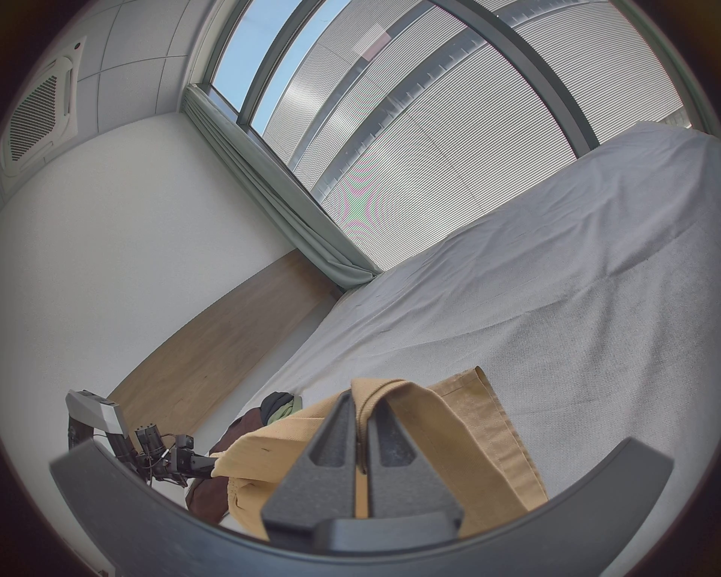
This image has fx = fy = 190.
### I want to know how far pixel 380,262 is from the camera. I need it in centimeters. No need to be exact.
125 cm

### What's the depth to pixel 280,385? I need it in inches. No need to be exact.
26 in

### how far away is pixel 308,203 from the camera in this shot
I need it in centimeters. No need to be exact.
111 cm

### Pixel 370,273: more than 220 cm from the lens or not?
No

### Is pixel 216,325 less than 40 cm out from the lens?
No

